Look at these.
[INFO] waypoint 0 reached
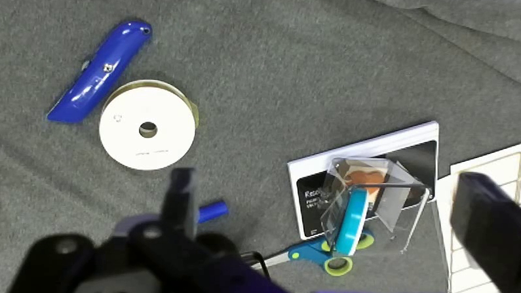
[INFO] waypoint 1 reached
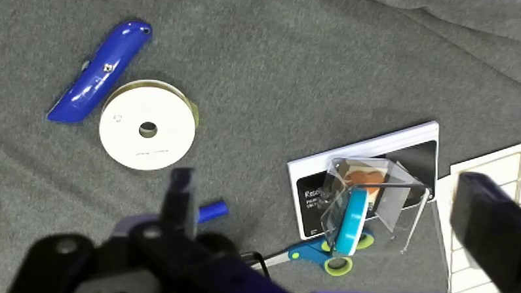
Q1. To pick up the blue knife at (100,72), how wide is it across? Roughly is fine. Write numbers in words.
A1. thirty-two millimetres

